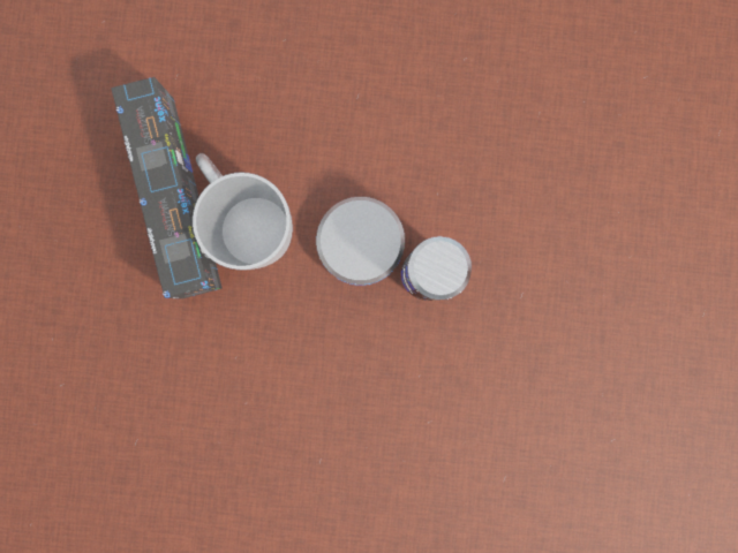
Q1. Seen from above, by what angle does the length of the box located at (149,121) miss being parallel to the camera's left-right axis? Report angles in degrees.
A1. about 75°

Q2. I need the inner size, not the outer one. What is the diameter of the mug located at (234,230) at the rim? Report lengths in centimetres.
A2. about 8.0 centimeters

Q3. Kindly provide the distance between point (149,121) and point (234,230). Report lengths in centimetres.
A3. about 13.7 centimeters

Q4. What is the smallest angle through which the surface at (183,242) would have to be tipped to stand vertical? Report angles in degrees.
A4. about 90°

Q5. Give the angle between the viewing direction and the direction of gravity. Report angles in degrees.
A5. about 2°

